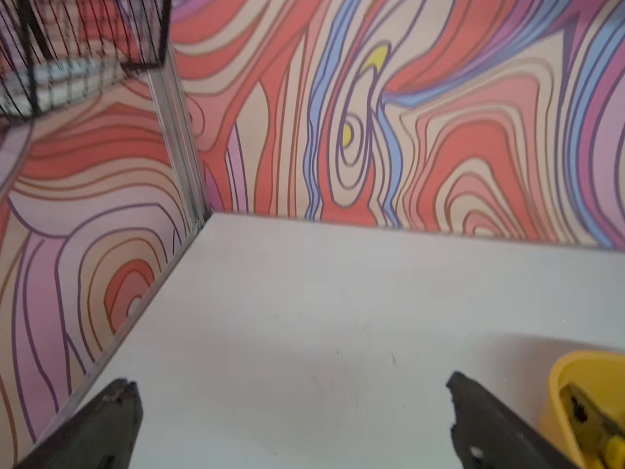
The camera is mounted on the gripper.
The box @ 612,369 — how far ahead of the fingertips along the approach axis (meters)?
0.124 m.
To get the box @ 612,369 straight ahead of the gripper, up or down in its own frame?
Down.
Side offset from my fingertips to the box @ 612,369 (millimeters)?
Right 266 mm.
